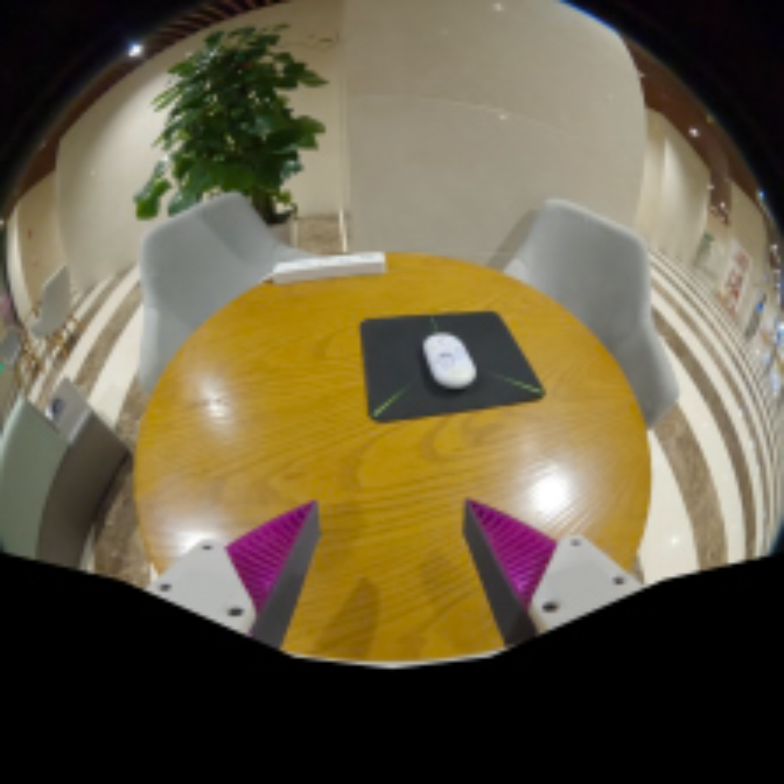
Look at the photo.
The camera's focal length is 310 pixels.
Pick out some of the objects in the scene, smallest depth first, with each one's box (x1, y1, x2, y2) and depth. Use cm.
1. black mouse pad: [360, 312, 546, 420]; 40.8 cm
2. white computer mouse: [424, 332, 476, 388]; 41.0 cm
3. white power strip: [273, 252, 385, 284]; 58.8 cm
4. gray chair: [504, 200, 679, 427]; 86.7 cm
5. gray chair: [140, 192, 308, 392]; 93.3 cm

